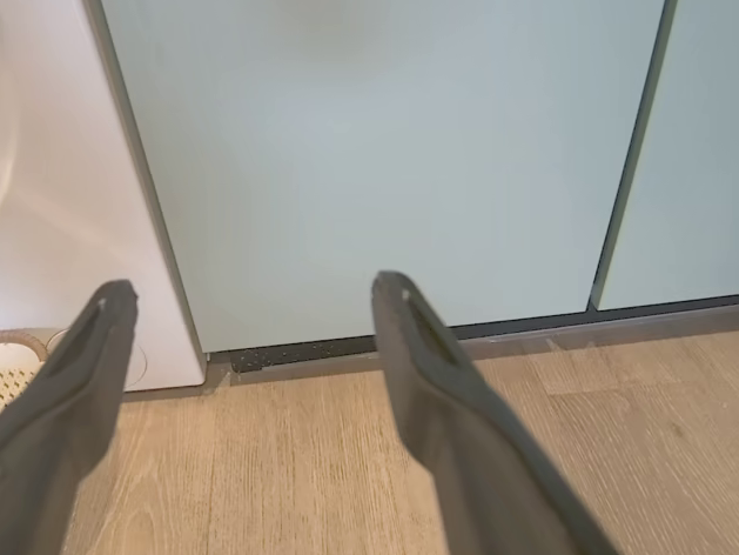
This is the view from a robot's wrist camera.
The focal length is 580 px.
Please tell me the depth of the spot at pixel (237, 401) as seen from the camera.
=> approx. 67.6 centimetres
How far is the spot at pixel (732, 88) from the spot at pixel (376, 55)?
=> approx. 30.2 centimetres
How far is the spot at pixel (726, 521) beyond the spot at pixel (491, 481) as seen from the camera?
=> approx. 51.2 centimetres
